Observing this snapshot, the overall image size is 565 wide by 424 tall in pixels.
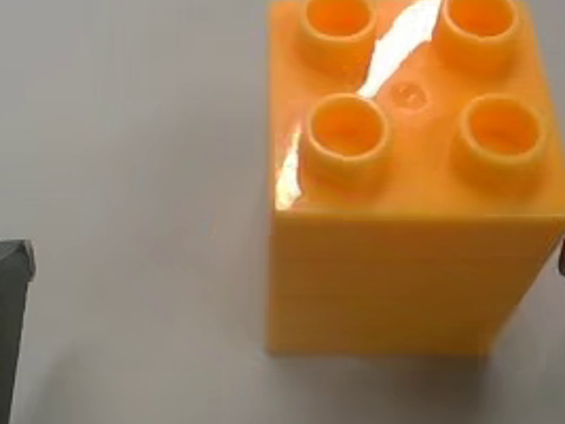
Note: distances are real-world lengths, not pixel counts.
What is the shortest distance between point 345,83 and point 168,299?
0.134 feet

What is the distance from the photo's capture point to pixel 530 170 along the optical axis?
0.275ft

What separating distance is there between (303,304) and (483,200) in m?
0.026

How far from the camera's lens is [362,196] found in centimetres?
8.6

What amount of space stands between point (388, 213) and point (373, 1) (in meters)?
0.025

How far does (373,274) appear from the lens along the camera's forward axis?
95 millimetres

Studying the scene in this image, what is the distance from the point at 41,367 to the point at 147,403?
1.5 centimetres

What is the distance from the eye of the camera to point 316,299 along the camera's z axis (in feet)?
0.325

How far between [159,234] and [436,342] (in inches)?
1.62

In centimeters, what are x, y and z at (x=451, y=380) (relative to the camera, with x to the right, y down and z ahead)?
(2.2, 2.2, 11.1)

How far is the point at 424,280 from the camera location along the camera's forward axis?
9.6 centimetres

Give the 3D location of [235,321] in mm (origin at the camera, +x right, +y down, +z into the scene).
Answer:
(-6, 15, 114)

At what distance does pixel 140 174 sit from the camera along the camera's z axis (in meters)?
0.125

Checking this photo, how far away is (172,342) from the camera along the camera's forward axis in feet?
0.367

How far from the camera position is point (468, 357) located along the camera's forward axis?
114 mm

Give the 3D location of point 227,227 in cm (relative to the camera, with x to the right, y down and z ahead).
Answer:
(-0.8, 0.2, 12.1)

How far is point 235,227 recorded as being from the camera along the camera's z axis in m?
0.121
